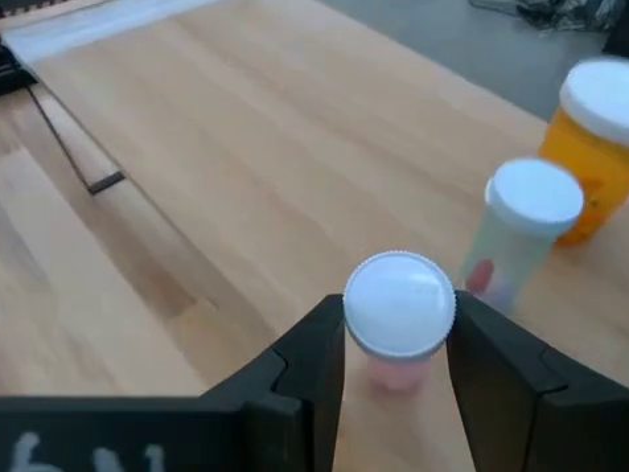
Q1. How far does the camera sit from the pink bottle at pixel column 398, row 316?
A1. The pink bottle at pixel column 398, row 316 sits 9.4 cm from the camera.

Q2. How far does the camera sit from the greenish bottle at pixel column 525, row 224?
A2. The greenish bottle at pixel column 525, row 224 sits 12.0 cm from the camera.

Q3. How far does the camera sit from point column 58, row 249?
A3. Point column 58, row 249 sits 37.4 cm from the camera.

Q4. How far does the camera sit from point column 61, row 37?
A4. Point column 61, row 37 sits 29.8 cm from the camera.

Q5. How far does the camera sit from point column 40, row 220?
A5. Point column 40, row 220 sits 39.5 cm from the camera.

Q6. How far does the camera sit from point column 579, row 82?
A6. Point column 579, row 82 sits 14.5 cm from the camera.

